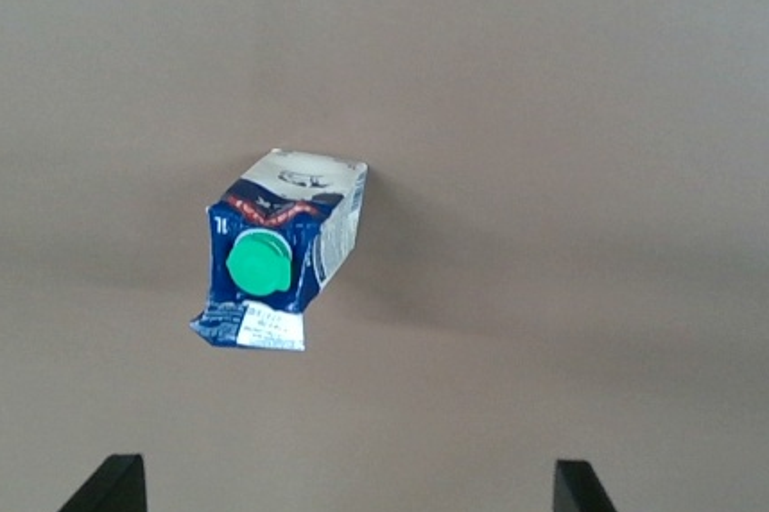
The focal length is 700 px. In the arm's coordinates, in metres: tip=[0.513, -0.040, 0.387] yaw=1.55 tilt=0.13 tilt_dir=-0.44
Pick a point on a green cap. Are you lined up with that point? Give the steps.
Green cap: pixel (260, 253)
Where the gripper would land: (410, 183)
Error right in the image ~ -0.069 m
Error up in the image ~ 0.002 m
Image right, in the arm's axes = (cos(yaw), sin(yaw)) = (cos(1.55), sin(1.55)) = (0.021, 1.000)
Image up, in the arm's axes = (-sin(yaw), cos(yaw)) = (-1.000, 0.021)
Move = error right * image right + error up * image up = -0.069 * (0.021, 1.000) + 0.002 * (-1.000, 0.021) = (-0.003, -0.069) m
New position = tip + move = (0.513, -0.040) + (-0.003, -0.069) = (0.510, -0.109) m
Length of the move = sqrt((-0.003)**2 + (-0.069)**2) = 0.069 m
Lined up (within 0.02 m)? 0.069 >= 0.02, so no
